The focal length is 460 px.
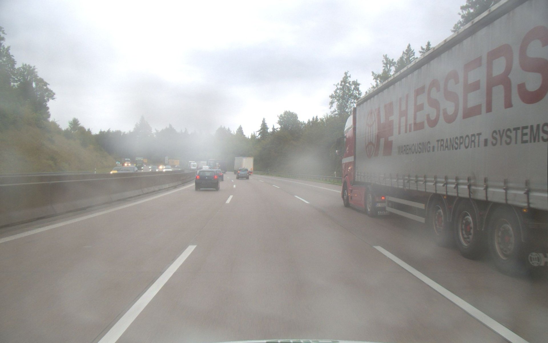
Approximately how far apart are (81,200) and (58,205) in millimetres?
2026

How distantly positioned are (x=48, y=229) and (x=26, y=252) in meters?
3.43

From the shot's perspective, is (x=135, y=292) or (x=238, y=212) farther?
(x=238, y=212)

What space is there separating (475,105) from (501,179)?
1.47 meters

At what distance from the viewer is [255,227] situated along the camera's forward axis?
12.1 metres

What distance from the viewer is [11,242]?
9.42 meters

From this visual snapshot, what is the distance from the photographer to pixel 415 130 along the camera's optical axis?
10958 millimetres

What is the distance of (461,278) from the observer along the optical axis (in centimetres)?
669

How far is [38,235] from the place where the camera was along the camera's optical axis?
34.0 feet

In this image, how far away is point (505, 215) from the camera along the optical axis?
22.9 ft

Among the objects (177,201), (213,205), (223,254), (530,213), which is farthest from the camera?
(177,201)

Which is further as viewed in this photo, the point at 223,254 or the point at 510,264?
the point at 223,254

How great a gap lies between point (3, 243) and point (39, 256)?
7.05 ft

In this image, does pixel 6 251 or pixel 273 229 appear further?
pixel 273 229

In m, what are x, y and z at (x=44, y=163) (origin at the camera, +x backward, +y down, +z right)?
(-72.83, -0.80, -36.89)

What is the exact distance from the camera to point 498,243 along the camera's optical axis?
7293 mm

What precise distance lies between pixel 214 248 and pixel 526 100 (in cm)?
583

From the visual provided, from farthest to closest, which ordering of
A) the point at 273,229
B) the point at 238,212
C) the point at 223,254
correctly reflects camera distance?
1. the point at 238,212
2. the point at 273,229
3. the point at 223,254

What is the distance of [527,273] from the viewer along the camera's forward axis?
21.5 ft

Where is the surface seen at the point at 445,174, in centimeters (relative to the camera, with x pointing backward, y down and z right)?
(-908, 11, 329)

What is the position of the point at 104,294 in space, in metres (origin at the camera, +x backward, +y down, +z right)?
(-5.67, 1.47, -2.14)

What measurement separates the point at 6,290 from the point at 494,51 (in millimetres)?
7715

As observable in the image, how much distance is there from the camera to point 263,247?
9.04 meters
